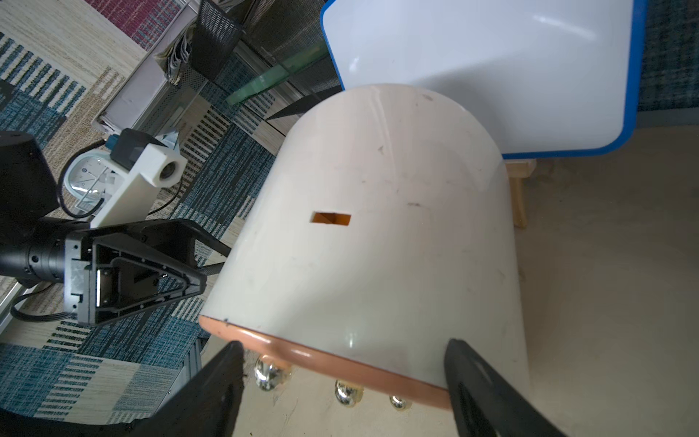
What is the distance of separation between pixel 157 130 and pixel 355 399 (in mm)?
582

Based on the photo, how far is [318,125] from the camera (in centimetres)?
17.2

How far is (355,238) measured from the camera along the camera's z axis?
12.0cm

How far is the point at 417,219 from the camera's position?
12.5 cm

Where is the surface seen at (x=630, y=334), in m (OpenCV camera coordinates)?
(0.233, 0.090, 0.200)

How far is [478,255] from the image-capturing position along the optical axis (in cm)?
12.8

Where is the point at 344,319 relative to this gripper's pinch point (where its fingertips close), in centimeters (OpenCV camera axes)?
(-0.1, -1.0, 0.7)

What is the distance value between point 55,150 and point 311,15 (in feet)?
1.999

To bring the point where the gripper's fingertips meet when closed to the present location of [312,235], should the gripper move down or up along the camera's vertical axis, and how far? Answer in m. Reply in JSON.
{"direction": "up", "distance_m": 0.041}

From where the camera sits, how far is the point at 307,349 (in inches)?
3.91

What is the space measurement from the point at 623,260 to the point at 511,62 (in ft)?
0.640

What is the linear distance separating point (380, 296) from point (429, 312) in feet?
0.073

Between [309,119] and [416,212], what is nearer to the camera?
[416,212]

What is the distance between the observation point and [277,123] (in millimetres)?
757

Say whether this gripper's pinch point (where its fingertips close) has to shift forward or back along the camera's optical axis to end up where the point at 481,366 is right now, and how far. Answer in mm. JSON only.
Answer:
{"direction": "back", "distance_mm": 17}

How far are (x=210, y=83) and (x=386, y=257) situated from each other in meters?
0.744

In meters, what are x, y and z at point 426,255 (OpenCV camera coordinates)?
(0.039, 0.017, 0.117)

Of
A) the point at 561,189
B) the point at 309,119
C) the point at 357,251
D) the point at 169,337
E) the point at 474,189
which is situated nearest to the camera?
the point at 357,251

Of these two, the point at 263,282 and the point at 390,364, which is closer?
the point at 390,364

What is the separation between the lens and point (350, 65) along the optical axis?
1.102 feet

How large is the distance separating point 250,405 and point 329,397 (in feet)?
0.688

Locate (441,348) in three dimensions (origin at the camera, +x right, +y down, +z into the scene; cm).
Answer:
(4.0, 5.1, 10.1)

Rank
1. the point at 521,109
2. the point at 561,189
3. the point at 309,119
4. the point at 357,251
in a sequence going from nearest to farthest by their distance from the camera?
the point at 357,251
the point at 309,119
the point at 521,109
the point at 561,189

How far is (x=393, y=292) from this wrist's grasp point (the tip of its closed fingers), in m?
0.030

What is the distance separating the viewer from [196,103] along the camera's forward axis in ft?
2.118

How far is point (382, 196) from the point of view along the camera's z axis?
129 millimetres
